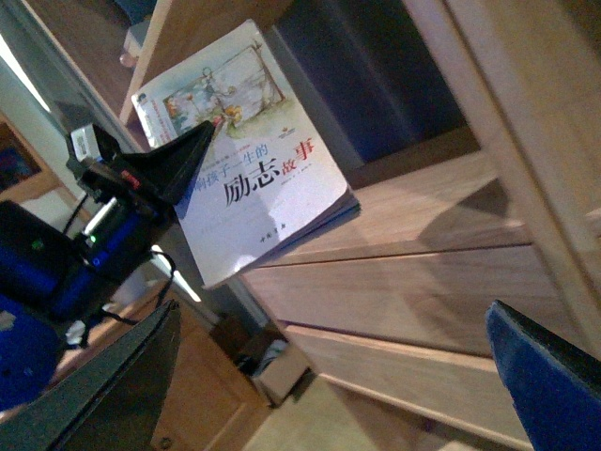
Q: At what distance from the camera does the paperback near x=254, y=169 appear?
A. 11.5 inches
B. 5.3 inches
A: A. 11.5 inches
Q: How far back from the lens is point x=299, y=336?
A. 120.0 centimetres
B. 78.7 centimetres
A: B. 78.7 centimetres
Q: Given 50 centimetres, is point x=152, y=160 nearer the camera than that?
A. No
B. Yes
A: B. Yes
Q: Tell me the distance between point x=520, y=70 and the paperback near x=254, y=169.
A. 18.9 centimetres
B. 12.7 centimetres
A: A. 18.9 centimetres
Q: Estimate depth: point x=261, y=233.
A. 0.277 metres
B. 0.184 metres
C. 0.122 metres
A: A. 0.277 metres
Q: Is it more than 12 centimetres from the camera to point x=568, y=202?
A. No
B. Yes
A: B. Yes
